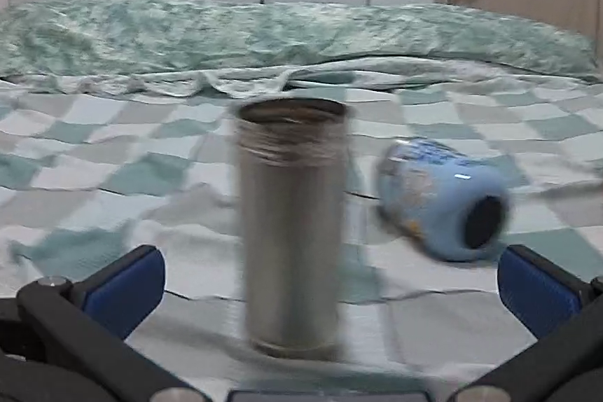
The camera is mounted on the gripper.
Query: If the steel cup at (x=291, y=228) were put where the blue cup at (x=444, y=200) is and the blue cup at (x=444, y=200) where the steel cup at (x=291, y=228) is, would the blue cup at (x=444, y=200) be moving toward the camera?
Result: Yes
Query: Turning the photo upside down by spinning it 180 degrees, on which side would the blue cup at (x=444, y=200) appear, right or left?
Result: Left
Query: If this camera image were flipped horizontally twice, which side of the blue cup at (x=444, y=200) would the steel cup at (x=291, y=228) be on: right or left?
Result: Left
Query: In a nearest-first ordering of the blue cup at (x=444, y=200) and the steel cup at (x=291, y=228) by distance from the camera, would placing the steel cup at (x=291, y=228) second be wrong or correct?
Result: Wrong
